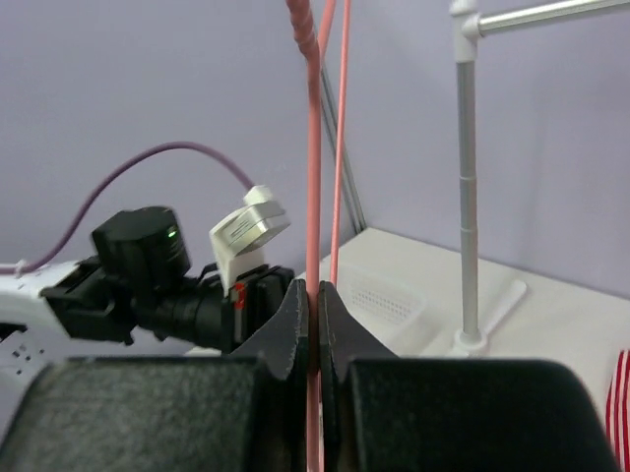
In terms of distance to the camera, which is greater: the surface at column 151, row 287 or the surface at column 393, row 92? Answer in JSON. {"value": "surface at column 393, row 92"}
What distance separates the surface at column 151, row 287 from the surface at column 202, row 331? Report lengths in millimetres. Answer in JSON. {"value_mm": 56}
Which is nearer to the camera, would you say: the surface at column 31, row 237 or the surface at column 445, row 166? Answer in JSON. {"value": "surface at column 31, row 237"}
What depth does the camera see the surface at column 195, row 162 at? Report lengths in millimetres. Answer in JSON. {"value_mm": 855}
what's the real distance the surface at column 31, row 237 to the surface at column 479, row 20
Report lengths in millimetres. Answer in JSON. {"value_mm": 794}
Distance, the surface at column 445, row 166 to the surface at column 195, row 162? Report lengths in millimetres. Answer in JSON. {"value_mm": 549}
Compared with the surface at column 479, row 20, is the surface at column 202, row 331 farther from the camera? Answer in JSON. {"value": false}
